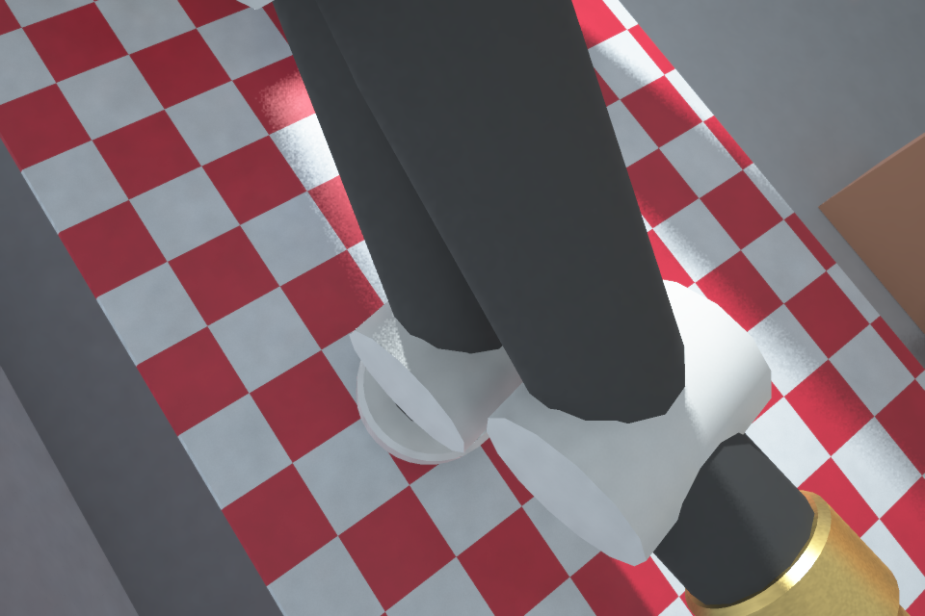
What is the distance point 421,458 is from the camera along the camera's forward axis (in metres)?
0.41

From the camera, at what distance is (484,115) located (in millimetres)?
152

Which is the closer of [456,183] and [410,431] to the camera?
[456,183]

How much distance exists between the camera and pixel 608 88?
1.861 ft

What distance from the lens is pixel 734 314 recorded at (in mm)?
519

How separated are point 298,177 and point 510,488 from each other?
0.28m

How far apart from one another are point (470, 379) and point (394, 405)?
14.9 cm

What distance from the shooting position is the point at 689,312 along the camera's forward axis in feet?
0.79

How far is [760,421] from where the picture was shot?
49.4cm

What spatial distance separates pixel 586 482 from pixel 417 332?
3.69 inches

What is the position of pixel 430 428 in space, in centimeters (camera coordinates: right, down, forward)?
(-1.6, 5.9, 31.7)

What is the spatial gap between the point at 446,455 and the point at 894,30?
69.72 inches

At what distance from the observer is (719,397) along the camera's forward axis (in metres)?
0.23

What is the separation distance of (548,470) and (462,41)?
156mm

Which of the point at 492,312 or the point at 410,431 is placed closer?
the point at 492,312

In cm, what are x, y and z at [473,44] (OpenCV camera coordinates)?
(0.2, -5.8, 14.3)

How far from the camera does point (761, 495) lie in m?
0.23

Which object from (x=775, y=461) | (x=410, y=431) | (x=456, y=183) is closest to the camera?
(x=456, y=183)

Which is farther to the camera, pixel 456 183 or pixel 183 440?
pixel 183 440

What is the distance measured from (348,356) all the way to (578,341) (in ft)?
0.93

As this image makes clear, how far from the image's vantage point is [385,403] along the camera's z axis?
16.24 inches

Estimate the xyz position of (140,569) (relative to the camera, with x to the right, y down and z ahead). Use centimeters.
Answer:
(-47.2, 38.3, 94.9)

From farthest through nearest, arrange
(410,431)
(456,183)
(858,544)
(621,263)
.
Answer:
(410,431) > (858,544) > (621,263) > (456,183)
